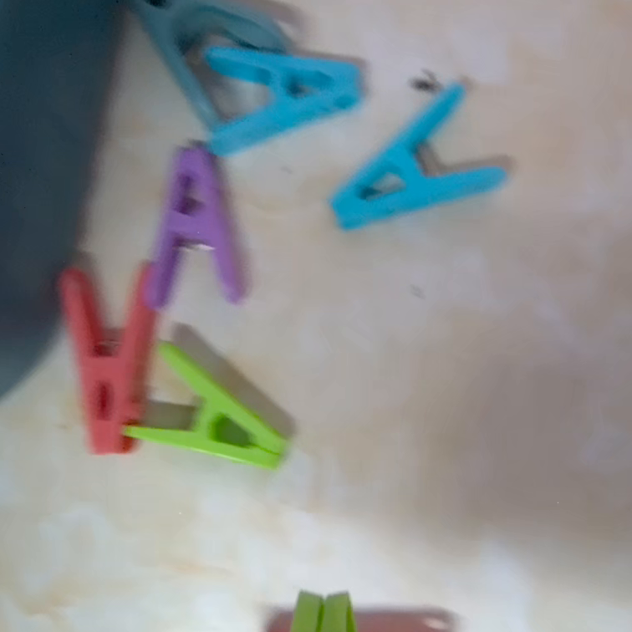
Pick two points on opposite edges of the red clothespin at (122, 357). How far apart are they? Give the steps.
Physical size ≈ 2.2 cm
Edges: (75, 362), (149, 355)
Apparent size = √((149 − 75)² + (362 − 355)²) = 74 px
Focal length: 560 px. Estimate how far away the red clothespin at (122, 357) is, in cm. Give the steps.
Distance = focal length × physical size ÷ apparent size = 560 × 2.2 ÷ 74 = 16.6 cm
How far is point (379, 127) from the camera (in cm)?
17.4
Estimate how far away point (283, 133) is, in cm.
17.9
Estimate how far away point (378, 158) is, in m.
0.164
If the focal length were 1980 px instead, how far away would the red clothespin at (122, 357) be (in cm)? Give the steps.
Distance = focal length × physical size ÷ apparent size = 1980 × 2.2 ÷ 74 = 58.9 cm
